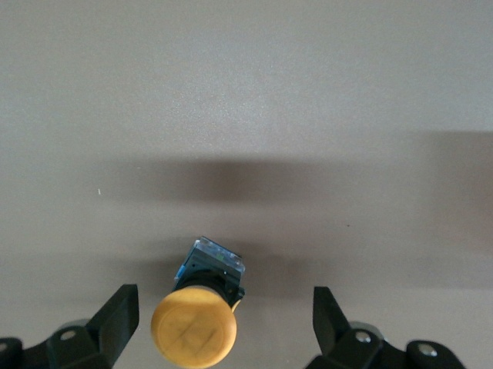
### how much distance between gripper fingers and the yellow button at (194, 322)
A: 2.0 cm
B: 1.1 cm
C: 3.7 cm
C

